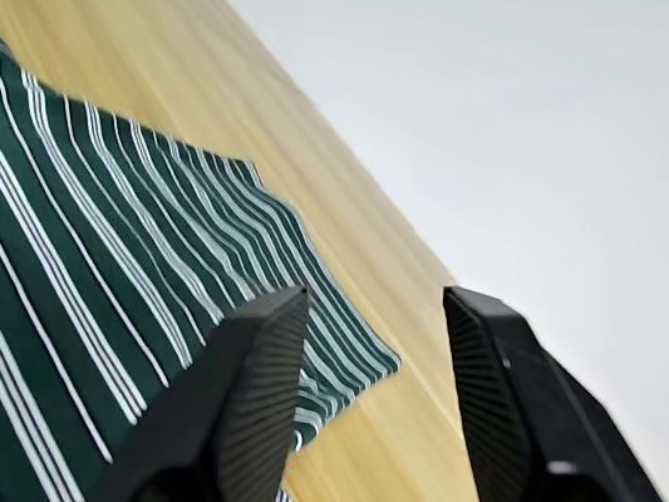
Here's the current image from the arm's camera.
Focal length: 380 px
Q1. Can you tell how far the spot at x=206, y=181 is from the camera? (Unit: cm)
A1. 34.1

Q2. Depth to the spot at x=57, y=289, please. (Unit: cm)
A2. 17.2

Q3. What's the depth of the spot at x=234, y=362 in this frame? (Unit: cm)
A3. 6.4

Q4. Say how far the spot at x=234, y=362 is from the spot at x=340, y=355. (Unit: cm)
A4. 25.8

Q5. Quick check: how far is the spot at x=206, y=181 from the spot at x=595, y=122? (Unit: cm)
A5. 59.7

Q6. Tell me: the spot at x=595, y=122 or the spot at x=134, y=180, which is nearer the camera?
A6. spot at x=134, y=180

Q7. Does the camera see the spot at x=413, y=40 at a greater distance than the spot at x=340, y=355? (yes/no)
A7. Yes

Q8. How far apart are the spot at x=134, y=180 and the spot at x=413, y=40 in real space, point to point? (Unit: cm)
A8. 60.1

